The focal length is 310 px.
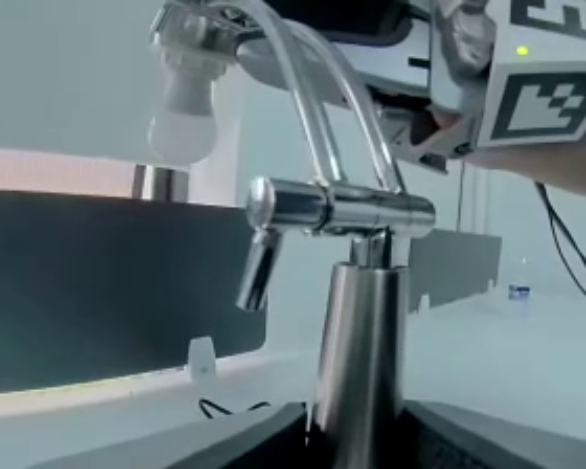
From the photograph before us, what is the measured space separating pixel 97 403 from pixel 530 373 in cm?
71.4

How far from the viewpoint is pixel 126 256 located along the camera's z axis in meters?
0.398

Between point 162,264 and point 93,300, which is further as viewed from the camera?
point 162,264

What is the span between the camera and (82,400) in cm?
36.2

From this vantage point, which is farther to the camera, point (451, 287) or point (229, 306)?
point (451, 287)

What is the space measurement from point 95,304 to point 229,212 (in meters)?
0.220

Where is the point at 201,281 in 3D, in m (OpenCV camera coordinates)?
(-0.133, 0.067, 0.462)

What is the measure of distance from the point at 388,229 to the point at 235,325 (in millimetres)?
446

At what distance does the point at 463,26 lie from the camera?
133mm

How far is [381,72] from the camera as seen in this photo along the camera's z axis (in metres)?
0.155

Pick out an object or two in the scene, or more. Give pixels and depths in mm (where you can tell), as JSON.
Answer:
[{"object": "white bulb", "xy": [181, 118]}, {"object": "chrome post", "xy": [346, 434], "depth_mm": 92}]

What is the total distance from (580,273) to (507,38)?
4.623 ft

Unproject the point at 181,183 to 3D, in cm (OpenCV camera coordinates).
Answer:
(-26.2, -11.9, 74.1)

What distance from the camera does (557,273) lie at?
104.3 cm

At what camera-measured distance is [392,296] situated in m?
0.094

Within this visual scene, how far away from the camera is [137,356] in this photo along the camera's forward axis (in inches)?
16.08

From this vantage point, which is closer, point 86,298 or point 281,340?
point 86,298

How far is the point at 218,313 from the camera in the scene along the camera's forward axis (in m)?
0.481
